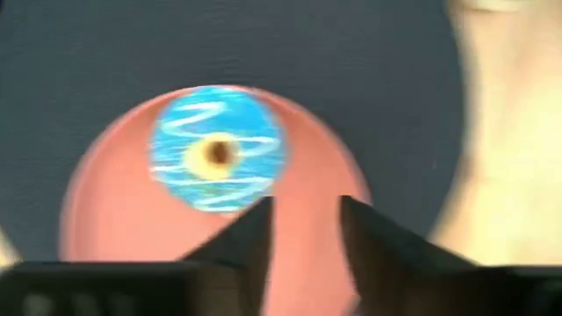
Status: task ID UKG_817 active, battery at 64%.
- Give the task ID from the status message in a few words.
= Task ID UKG_817
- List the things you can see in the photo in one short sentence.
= A blue-iced donut with white stripes, a pink plate, a dark surface, a light wood-coloured surface and two black gripper fingers are in view.
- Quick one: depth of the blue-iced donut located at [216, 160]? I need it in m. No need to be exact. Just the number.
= 0.18
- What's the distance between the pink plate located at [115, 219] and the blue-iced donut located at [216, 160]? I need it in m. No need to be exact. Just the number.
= 0.09
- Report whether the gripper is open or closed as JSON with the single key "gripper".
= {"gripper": "open"}
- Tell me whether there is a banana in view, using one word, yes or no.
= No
